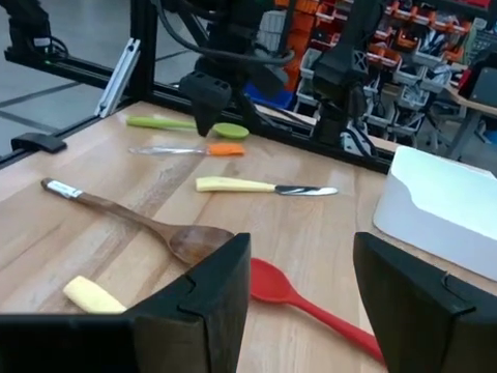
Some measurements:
<question>In a mirror-image copy of this picture, where would the wooden spoon at (192, 241) be relative to the red spoon at (272, 290): right or left? Format: JSON</question>
<answer>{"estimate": "right"}</answer>
<question>Were this image turned on its side clockwise, would the red spoon at (272, 290) be shown above or below the wooden spoon at (192, 241)? Format: JSON</question>
<answer>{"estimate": "below"}</answer>
<question>Scanning the photo from top to bottom, do you reach the red spoon at (272, 290) before the knife blade at (212, 182)? Format: JSON</question>
<answer>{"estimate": "no"}</answer>
